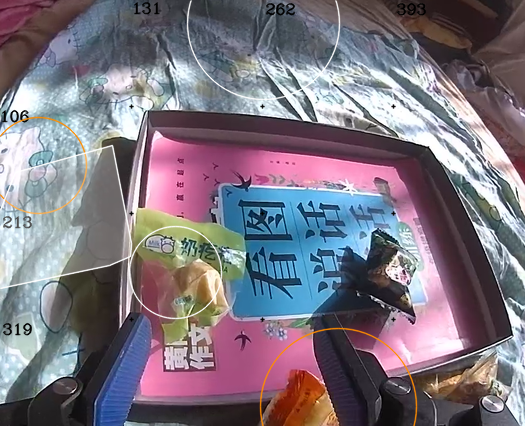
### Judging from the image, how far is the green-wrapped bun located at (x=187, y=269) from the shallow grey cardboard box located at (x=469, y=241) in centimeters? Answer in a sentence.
The actual distance between the green-wrapped bun located at (x=187, y=269) and the shallow grey cardboard box located at (x=469, y=241) is close to 26.5 centimeters.

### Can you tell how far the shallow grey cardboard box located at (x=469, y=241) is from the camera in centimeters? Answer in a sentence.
The shallow grey cardboard box located at (x=469, y=241) lies at roughly 28.6 centimeters from the camera.

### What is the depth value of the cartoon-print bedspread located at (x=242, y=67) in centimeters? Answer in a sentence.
The depth at the cartoon-print bedspread located at (x=242, y=67) is 40.2 centimeters.

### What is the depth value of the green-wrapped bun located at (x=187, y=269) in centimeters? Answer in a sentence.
The green-wrapped bun located at (x=187, y=269) has a depth from the camera of 19.0 centimeters.

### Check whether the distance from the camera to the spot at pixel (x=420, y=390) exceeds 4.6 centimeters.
Yes.

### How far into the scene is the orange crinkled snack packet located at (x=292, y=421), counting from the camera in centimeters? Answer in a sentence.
Seen from the camera, the orange crinkled snack packet located at (x=292, y=421) lies at a depth of 12.2 centimeters.

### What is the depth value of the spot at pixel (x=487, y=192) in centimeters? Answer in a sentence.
From the viewpoint of this photo, the spot at pixel (x=487, y=192) is 38.9 centimeters away.

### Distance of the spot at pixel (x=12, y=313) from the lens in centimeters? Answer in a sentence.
The photo places the spot at pixel (x=12, y=313) at a depth of 15.9 centimeters.

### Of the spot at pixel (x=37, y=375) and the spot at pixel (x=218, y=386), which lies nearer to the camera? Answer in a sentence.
Of the spot at pixel (x=37, y=375) and the spot at pixel (x=218, y=386), the shallower in depth is the spot at pixel (x=37, y=375).

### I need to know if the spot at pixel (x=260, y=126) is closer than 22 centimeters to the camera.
No.

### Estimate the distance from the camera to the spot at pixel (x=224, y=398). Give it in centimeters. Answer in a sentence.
The depth at the spot at pixel (x=224, y=398) is 16.8 centimeters.

